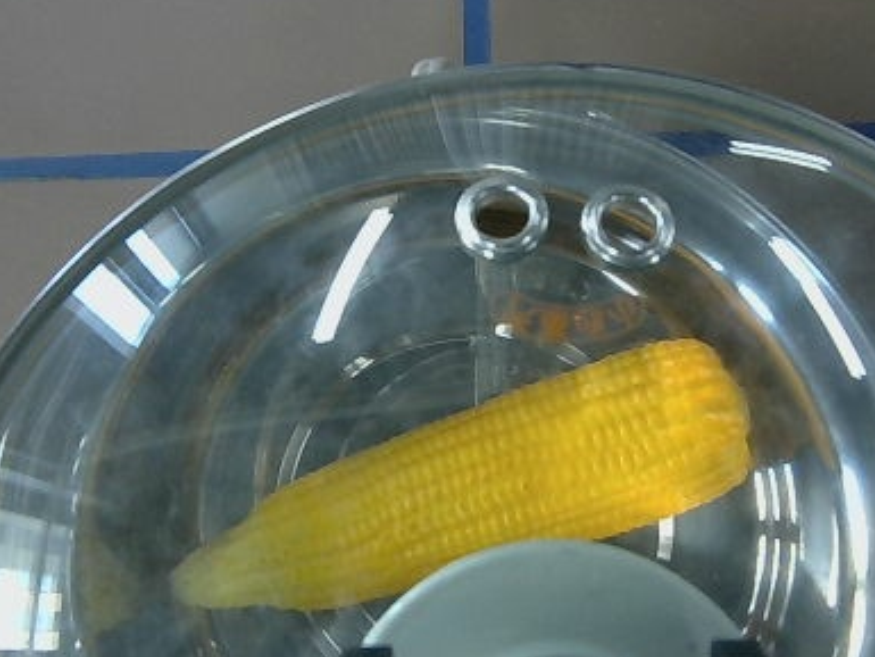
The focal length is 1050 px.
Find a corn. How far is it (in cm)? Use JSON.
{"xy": [598, 448], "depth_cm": 28.2}
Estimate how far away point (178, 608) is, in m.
0.266
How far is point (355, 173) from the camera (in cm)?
24.4
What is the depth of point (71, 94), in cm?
41.3
